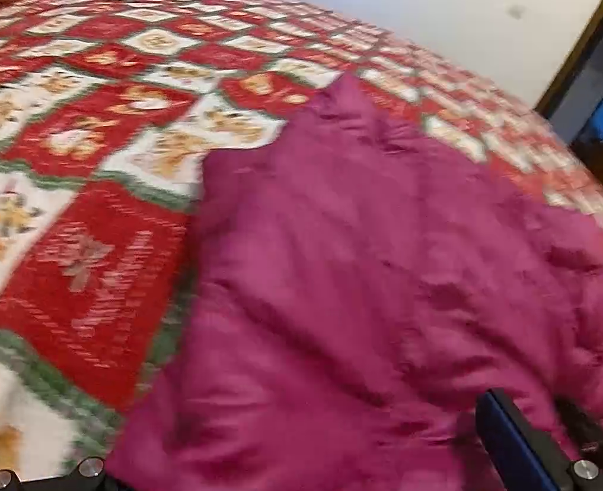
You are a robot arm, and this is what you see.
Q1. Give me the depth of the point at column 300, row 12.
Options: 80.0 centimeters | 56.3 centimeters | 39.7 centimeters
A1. 80.0 centimeters

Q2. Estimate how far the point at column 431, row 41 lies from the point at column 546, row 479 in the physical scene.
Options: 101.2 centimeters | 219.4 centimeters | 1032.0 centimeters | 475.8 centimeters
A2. 219.4 centimeters

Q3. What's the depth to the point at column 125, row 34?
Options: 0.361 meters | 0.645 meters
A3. 0.361 meters

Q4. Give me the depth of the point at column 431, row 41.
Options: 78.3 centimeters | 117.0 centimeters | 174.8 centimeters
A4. 174.8 centimeters

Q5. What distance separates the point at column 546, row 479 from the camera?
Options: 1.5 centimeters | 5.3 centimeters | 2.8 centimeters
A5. 5.3 centimeters

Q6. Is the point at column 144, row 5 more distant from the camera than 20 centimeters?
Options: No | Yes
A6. Yes

